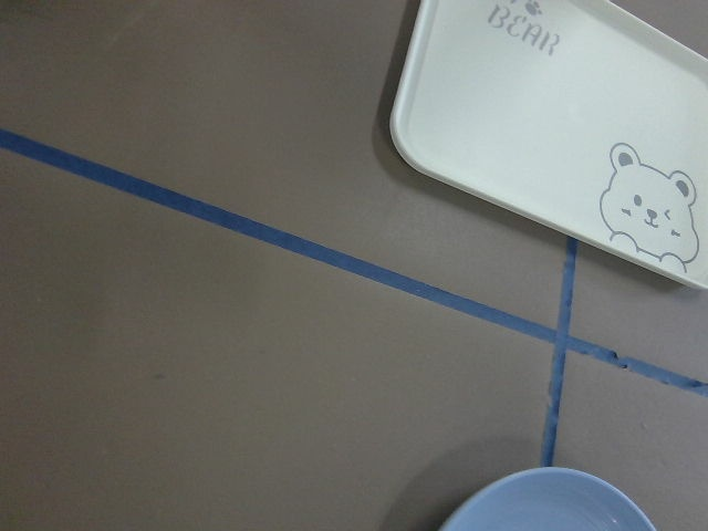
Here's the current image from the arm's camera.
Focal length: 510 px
Could you estimate how far point <569, 414> is from the camera? Tell me briefly.
The camera is 0.355m from point <569, 414>.

How far back from the lens is point <485, 443>? Tell me briefly.
It's about 0.329m away.

Any idea how far point <321, 108> is from point <569, 414>? Tell me briefly.
Estimated: 0.267m.

What's the camera depth reading for point <181, 86>? Tell me briefly.
Point <181, 86> sits about 0.310m away.

